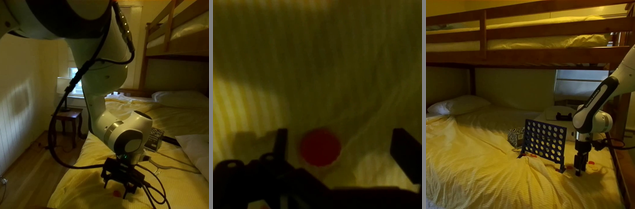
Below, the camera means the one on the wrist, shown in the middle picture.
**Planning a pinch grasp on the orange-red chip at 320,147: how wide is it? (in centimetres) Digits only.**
3.4

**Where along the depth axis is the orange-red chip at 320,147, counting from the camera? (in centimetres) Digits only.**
17.3

